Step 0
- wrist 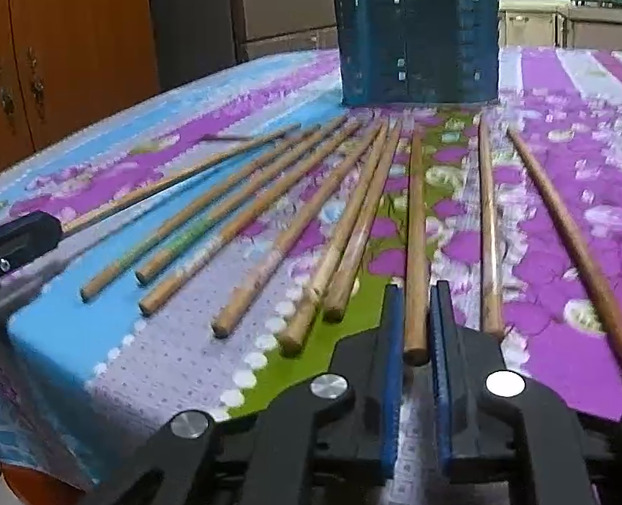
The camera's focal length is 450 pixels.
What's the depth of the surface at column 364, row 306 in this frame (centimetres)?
15.6 cm.
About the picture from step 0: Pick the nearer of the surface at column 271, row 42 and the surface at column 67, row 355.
The surface at column 67, row 355.
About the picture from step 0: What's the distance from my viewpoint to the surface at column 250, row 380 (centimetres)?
13.4 cm.
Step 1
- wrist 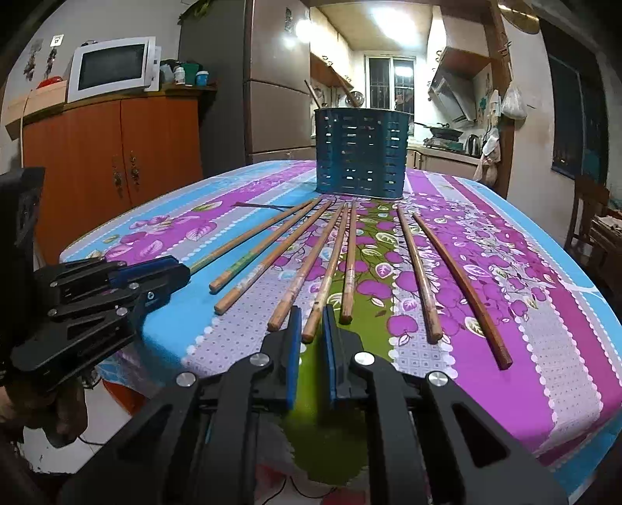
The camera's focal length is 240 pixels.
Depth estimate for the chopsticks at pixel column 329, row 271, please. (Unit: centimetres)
17.6 cm.
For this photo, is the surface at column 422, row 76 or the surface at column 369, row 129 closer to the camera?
The surface at column 369, row 129.
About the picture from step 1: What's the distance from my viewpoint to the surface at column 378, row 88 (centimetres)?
287.5 cm.
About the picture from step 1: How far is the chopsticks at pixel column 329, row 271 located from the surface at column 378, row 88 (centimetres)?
387.2 cm.
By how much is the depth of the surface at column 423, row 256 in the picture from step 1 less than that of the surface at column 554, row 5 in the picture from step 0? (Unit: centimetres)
217.3 cm.
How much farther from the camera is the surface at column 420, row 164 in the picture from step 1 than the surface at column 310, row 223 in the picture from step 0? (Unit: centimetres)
147.6 cm.
